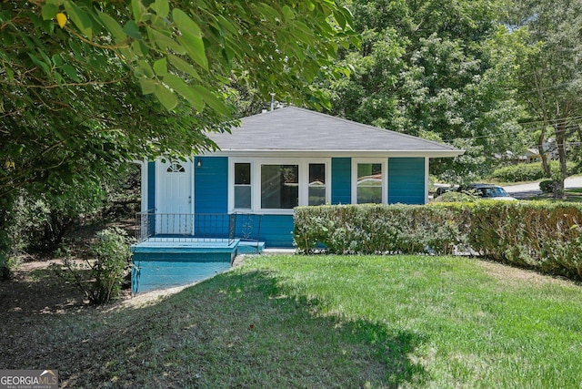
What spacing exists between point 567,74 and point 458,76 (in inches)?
493

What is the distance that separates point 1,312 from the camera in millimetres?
6828

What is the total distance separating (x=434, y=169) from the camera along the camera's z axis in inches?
648

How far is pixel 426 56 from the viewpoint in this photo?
677 inches

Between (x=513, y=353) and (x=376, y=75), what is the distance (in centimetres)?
1522

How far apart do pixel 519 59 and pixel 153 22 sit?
24678 millimetres

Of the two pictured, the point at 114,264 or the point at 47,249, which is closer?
the point at 114,264

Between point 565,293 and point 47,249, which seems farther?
point 47,249

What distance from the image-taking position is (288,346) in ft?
12.3

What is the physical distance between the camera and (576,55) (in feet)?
74.7

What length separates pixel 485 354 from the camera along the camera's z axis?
11.7 feet

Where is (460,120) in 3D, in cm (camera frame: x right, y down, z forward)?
(734, -319, 1579)

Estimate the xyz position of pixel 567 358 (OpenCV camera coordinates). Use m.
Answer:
(2.64, 1.56, 3.48)

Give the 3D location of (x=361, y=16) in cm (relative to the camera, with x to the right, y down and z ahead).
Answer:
(354, -890, 1831)

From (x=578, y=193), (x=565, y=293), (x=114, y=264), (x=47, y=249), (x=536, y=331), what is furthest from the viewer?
(x=578, y=193)

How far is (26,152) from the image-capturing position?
4020 mm

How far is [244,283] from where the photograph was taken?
6270 mm

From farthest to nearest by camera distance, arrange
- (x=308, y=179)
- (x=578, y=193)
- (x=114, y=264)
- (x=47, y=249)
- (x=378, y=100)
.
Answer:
(x=578, y=193), (x=378, y=100), (x=47, y=249), (x=308, y=179), (x=114, y=264)

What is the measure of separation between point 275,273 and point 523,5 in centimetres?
2722

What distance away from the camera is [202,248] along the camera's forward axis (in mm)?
8312

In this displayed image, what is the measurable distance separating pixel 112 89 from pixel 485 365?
460cm

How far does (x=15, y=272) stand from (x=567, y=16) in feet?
104

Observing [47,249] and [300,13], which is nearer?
[300,13]
